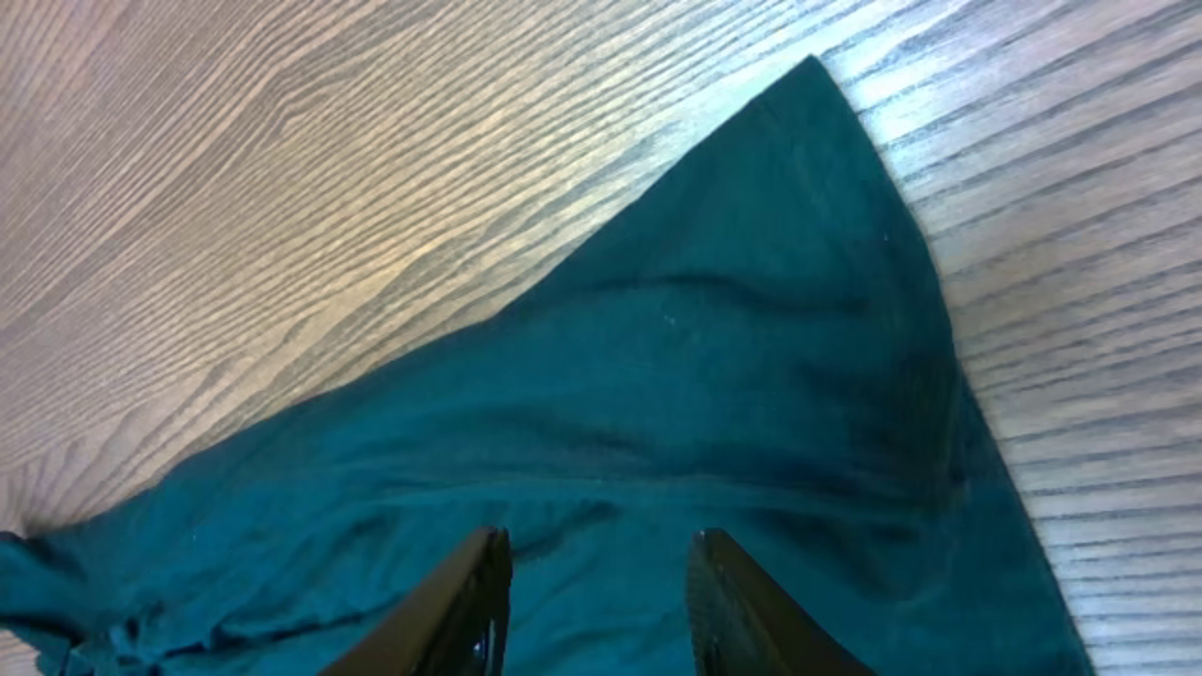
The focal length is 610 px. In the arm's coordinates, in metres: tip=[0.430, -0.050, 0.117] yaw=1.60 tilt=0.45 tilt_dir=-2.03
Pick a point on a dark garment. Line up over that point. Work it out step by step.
Dark garment: at (716, 385)
Spot straight below the gripper: (738, 371)
Offset right in the picture ~ -0.007 m
Offset up in the picture ~ -0.007 m
Picture right, in the arm's axes = (cos(yaw), sin(yaw)) = (cos(1.60), sin(1.60)) = (-0.029, 1.000)
Picture up, in the arm's axes = (-sin(yaw), cos(yaw)) = (-1.000, -0.029)
Move = offset right * picture right + offset up * picture up = -0.007 * (-0.029, 1.000) + (-0.007) * (-1.000, -0.029) = (0.007, -0.007) m
Goal = tip + move = (0.430, -0.050) + (0.007, -0.007) = (0.437, -0.057) m
Distance to move = sqrt(0.007**2 + (-0.007)**2) = 0.010 m
Lined up before moving (within 0.02 m)? 0.010 < 0.02, so yes
